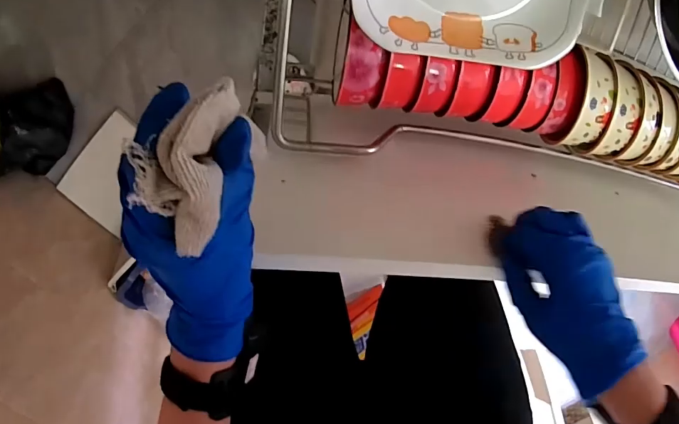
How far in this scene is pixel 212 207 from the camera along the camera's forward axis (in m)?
0.199

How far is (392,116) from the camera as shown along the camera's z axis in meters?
0.443

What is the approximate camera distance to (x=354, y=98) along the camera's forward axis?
0.389m

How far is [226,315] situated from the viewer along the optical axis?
25.2cm

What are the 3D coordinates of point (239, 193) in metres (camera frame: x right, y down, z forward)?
(-0.051, -0.011, 0.221)

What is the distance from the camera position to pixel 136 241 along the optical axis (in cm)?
21.1

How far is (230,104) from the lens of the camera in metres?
0.199

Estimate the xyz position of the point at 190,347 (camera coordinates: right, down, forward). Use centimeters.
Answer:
(-9.4, 8.1, 25.3)

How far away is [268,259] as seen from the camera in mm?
314

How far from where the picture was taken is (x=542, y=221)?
10.92 inches

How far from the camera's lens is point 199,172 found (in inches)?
7.31
